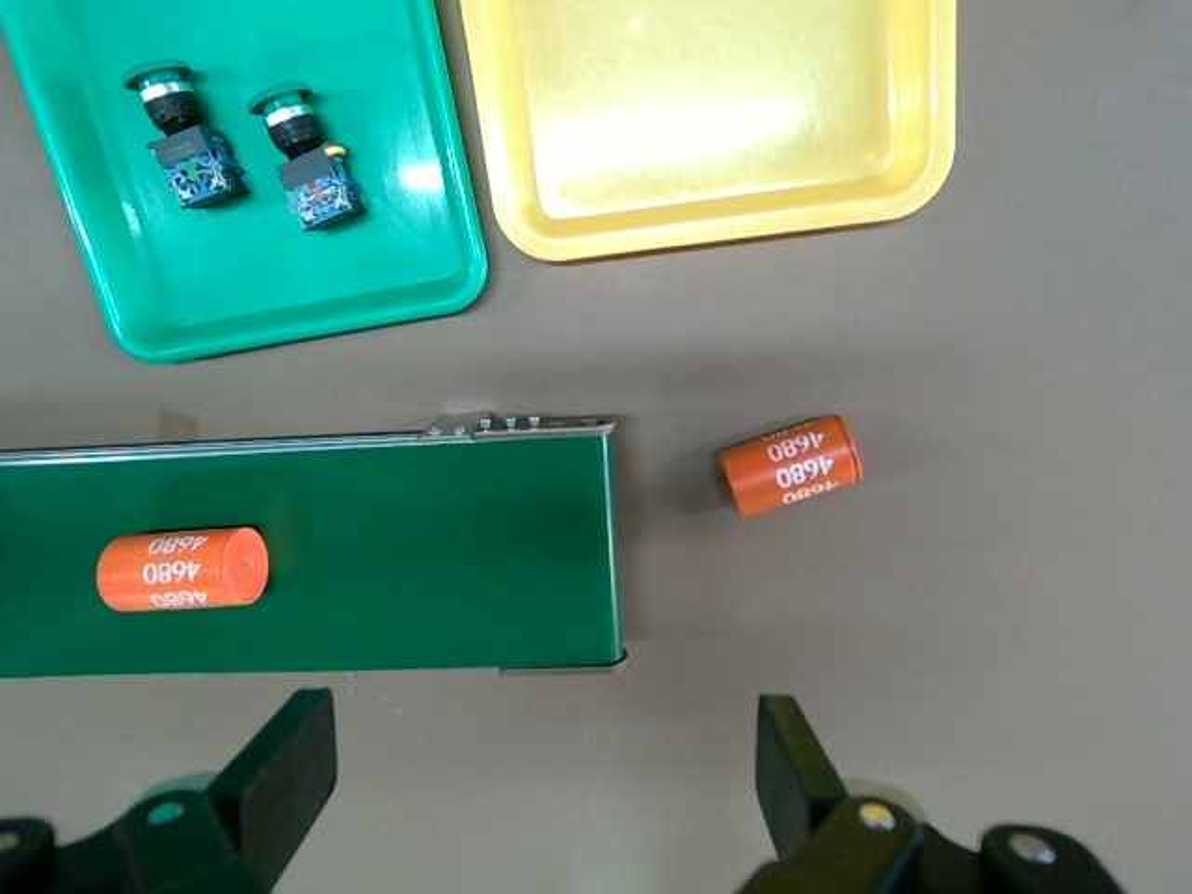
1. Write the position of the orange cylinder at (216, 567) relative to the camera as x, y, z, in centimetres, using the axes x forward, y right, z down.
(41.1, -22.0, 6.7)
